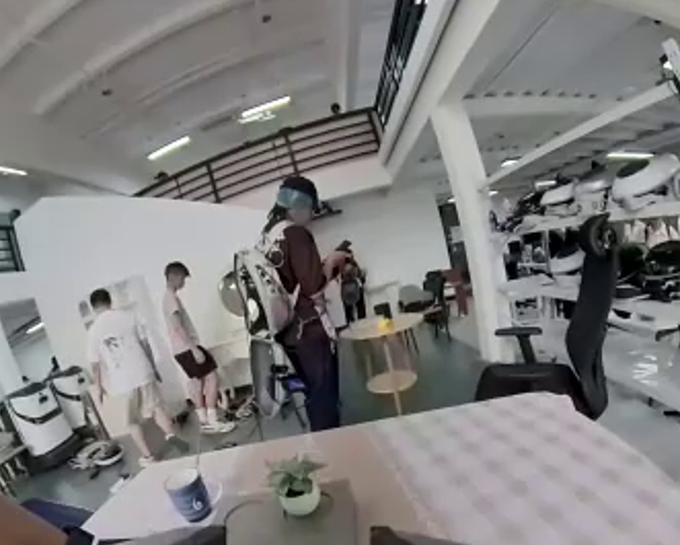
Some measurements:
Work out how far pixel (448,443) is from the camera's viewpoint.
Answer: 55.9 cm.
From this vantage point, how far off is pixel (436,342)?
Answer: 381.9 cm.
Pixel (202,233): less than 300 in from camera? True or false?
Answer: True.
